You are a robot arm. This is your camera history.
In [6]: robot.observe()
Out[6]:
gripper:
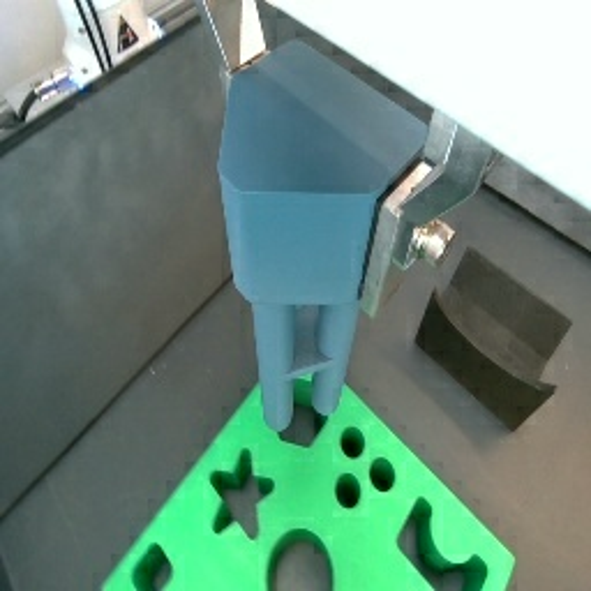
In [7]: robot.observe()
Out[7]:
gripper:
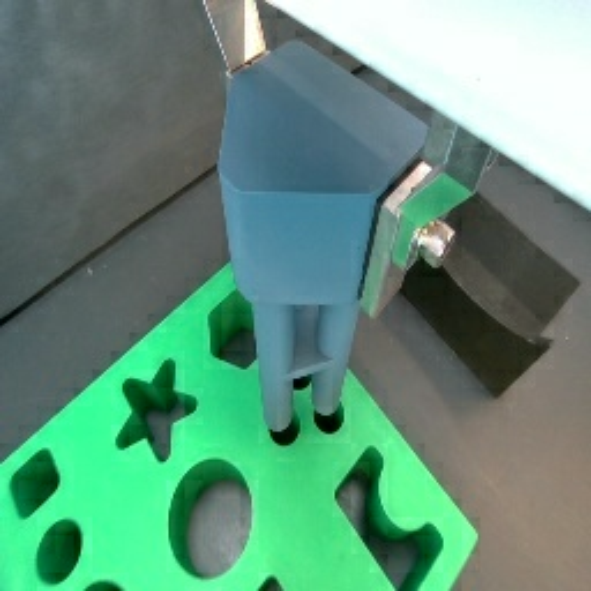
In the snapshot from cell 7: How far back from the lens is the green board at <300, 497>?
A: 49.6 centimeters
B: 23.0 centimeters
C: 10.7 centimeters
B
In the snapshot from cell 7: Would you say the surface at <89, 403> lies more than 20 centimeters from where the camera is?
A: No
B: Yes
B
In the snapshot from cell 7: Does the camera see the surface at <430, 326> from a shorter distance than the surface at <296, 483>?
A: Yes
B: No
B
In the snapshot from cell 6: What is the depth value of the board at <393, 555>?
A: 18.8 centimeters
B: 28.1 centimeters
B
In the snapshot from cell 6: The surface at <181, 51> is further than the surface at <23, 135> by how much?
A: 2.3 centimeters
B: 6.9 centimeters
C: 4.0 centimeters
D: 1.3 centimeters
B
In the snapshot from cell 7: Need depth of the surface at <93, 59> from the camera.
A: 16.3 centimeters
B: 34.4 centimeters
B
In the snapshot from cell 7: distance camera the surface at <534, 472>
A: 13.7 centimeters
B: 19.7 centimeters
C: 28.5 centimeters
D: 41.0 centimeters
C
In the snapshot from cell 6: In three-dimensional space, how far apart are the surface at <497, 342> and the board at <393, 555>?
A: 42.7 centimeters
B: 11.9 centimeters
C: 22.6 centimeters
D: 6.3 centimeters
C
